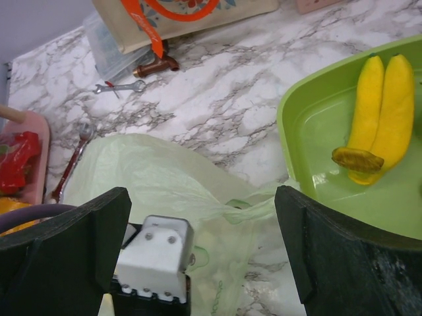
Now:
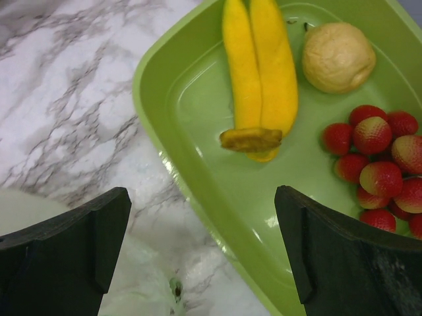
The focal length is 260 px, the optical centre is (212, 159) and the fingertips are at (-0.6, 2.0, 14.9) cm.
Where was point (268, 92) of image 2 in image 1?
[382, 133]
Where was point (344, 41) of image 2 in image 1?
out of view
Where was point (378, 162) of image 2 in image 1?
out of view
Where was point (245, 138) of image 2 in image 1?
[352, 155]
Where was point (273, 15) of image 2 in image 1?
[406, 76]
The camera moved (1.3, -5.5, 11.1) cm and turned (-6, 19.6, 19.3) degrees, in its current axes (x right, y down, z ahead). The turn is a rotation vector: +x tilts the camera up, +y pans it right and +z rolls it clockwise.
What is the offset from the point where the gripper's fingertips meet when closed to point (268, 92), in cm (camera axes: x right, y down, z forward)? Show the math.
Same point in image 1: (382, 133)
Lens distortion: small, but the point shifts too little to triangulate reliably
Depth by eye ≈ 28.3 cm
Right of the camera = (x − centre x) × depth / focal length = (268 − 212) × 28.3 / 260 = 6.1 cm
Down from the camera = (y − centre y) × depth / focal length = (92 − 159) × 28.3 / 260 = -7.3 cm
Offset = (right, down, depth) − fingertips = (6.1, -7.3, 28.3) − (-0.6, 2.0, 14.9) = (6.7, -9.3, 13.4) cm
Between the fingers? no
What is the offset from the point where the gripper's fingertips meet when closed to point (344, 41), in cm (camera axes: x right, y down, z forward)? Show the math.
Same point in image 1: out of view, so can't triangulate
Depth by eye ≈ 26.1 cm
Right of the camera ≈ 13.4 cm
Down from the camera ≈ -12.0 cm
Offset = (right, down, depth) − fingertips = (13.4, -12.0, 26.1) − (-0.6, 2.0, 14.9) = (14.0, -14.0, 11.2) cm
Between the fingers? no
